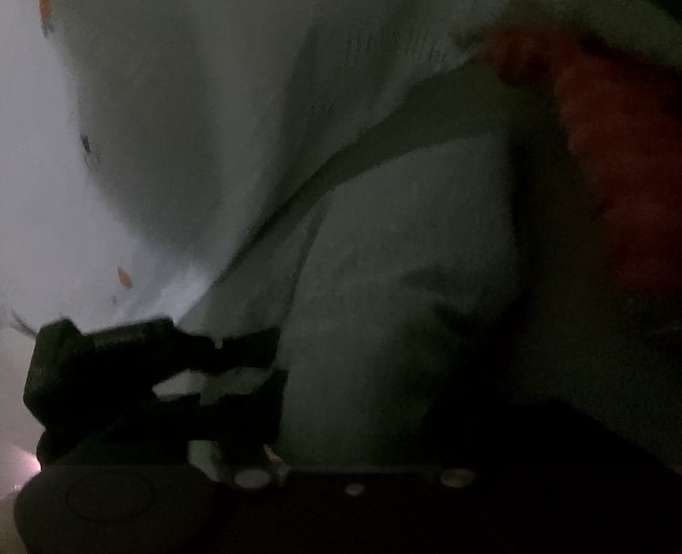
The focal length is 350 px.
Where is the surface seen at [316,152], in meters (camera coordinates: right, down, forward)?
(-0.026, -0.131, 0.351)

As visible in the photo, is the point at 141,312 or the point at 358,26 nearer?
the point at 358,26

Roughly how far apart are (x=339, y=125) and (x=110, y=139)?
261 mm

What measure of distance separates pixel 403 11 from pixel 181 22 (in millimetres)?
199

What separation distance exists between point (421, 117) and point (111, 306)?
63.9 cm

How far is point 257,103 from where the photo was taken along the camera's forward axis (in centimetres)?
30.2

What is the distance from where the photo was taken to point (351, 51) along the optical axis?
266 mm

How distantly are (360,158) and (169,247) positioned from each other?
11.49 inches

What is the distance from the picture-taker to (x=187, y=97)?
291 mm

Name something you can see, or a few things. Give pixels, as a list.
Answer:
- red garment [633,177]

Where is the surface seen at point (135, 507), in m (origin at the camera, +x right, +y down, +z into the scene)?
(-0.035, 0.037, 0.041)

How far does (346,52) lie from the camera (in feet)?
0.874

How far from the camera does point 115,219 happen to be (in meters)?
0.405

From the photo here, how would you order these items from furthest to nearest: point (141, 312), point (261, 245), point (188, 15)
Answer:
point (141, 312), point (261, 245), point (188, 15)

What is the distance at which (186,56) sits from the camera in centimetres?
25.8

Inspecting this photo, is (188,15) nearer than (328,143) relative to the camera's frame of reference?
Yes

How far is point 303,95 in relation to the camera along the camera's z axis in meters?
0.300

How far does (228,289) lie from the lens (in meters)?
0.476
